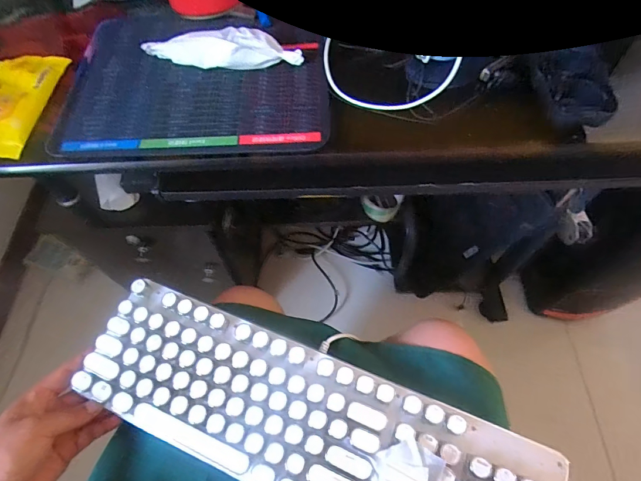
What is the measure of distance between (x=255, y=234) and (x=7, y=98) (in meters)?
0.670

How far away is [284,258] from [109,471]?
0.711m

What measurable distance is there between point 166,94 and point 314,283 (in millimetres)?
724

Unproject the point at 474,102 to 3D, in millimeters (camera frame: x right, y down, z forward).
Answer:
(146, -132, 372)

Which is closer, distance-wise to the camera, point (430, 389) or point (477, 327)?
point (430, 389)

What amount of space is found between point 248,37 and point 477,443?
41.7cm

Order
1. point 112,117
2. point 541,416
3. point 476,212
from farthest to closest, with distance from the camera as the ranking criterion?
point 541,416
point 476,212
point 112,117

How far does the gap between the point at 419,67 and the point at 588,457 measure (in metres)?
0.941

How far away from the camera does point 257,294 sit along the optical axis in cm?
45.5

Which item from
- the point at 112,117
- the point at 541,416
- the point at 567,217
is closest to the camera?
the point at 112,117

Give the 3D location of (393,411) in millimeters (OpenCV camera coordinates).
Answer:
(64, 153, 342)

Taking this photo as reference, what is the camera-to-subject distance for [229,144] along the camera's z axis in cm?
33.8

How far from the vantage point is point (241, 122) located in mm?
347

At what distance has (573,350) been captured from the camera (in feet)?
3.006

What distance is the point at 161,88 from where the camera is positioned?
371mm

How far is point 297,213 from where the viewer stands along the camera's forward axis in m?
1.025

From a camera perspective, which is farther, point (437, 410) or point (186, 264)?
point (186, 264)

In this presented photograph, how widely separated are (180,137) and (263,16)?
18.1 centimetres

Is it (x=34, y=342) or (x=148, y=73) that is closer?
(x=148, y=73)

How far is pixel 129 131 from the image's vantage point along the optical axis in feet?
1.135

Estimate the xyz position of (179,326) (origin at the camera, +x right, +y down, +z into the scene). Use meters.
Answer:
(-0.140, 0.085, 0.365)

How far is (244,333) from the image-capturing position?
0.368 meters

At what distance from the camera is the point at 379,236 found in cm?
107.1
